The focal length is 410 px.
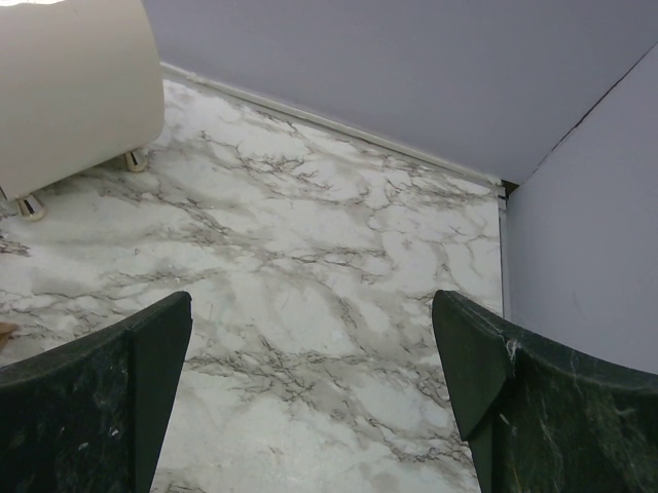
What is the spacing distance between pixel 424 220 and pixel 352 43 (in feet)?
0.866

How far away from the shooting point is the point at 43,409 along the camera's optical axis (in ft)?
0.227

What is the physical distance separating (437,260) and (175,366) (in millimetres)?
464

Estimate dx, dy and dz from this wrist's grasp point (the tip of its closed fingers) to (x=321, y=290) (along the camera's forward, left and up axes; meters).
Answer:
(0.336, 0.005, -0.032)

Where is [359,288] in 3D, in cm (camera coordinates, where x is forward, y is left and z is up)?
(49.9, -3.5, -4.9)

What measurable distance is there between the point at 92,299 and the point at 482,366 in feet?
1.383

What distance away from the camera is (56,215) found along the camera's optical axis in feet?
1.478

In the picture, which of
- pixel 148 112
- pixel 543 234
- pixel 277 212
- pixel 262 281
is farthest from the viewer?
pixel 543 234

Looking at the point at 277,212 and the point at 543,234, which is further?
the point at 543,234

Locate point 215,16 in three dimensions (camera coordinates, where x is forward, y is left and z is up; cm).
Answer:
(55.8, 16.1, 32.2)

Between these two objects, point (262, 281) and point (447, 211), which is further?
point (447, 211)

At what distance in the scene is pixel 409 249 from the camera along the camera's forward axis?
55.0cm

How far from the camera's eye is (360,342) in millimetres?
463

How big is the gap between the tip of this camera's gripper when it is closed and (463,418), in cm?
6.4

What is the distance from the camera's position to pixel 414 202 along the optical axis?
23.53 inches

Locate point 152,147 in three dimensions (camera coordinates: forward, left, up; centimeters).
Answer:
(53.2, 23.6, 13.3)

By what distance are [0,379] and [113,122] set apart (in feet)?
1.245

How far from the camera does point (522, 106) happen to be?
57.3 centimetres

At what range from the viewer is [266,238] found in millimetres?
502

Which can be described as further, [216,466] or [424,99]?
[424,99]

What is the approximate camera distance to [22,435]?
6.4 cm

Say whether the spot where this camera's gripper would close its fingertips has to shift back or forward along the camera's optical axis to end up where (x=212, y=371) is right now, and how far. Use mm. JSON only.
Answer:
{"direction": "forward", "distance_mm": 258}

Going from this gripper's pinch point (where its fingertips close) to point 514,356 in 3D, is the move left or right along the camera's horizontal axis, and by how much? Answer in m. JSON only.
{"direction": "right", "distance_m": 0.047}

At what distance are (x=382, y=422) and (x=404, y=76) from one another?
456mm

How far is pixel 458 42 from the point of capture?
1.714ft

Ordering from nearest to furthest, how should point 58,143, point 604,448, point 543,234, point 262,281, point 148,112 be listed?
point 604,448 → point 58,143 → point 148,112 → point 262,281 → point 543,234

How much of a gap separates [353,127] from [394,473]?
0.484 m
